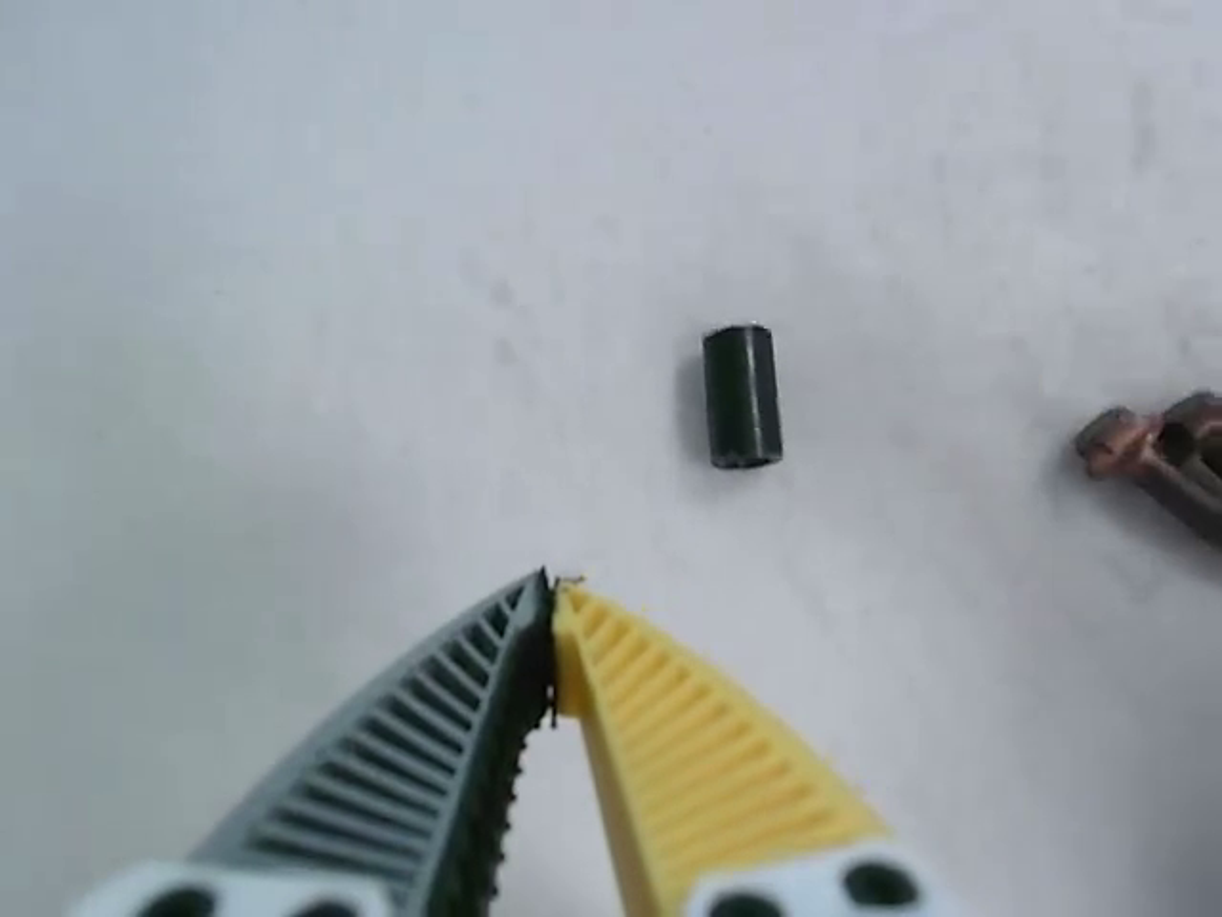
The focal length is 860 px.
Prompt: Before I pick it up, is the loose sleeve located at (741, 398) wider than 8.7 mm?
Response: yes

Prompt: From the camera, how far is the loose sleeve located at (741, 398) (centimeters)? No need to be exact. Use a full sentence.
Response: Measured from the camera, the loose sleeve located at (741, 398) is 22 cm away.

